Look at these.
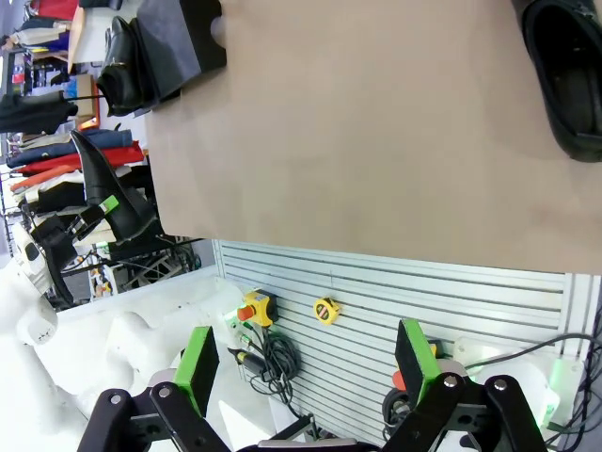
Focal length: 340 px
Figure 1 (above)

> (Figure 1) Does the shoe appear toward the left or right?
left
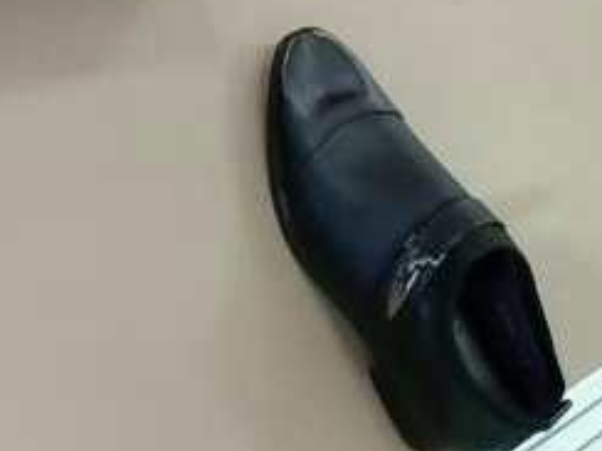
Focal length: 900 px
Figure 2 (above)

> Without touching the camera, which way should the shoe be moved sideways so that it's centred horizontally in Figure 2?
left
